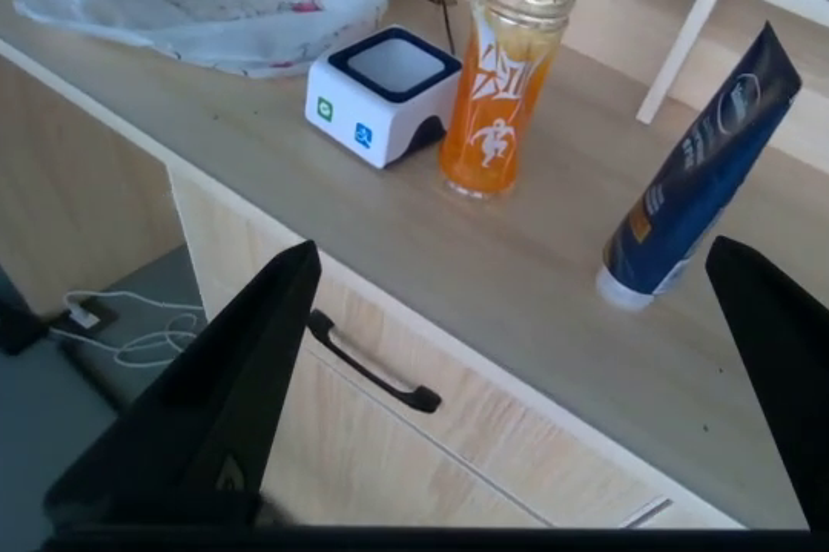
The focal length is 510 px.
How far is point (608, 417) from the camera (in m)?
0.33
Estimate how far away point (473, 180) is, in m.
0.41
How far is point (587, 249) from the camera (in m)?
0.43
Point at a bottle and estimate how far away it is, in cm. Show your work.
Location: (505, 92)
Edges: (459, 79), (536, 102)
Size in the image = √((536 - 459)² + (102 - 79)²) = 80 px
Physical size ≈ 5.8 cm
Distance = focal length × physical size / size in the image = 510 × 5.8 / 80 = 37.0 cm
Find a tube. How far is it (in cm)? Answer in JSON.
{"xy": [700, 177], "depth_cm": 29.1}
